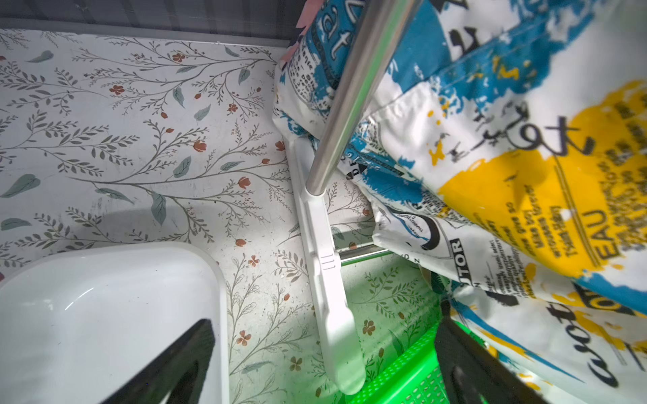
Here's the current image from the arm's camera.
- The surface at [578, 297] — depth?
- about 5.5 inches
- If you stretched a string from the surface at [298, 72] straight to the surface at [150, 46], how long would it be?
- about 11.1 inches
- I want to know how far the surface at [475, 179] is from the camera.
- about 5.2 inches
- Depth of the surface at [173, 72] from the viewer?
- about 12.8 inches
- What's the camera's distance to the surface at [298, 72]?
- about 7.9 inches
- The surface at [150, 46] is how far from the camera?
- about 12.9 inches
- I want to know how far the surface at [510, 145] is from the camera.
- about 4.6 inches
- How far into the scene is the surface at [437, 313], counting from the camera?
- about 11.9 inches
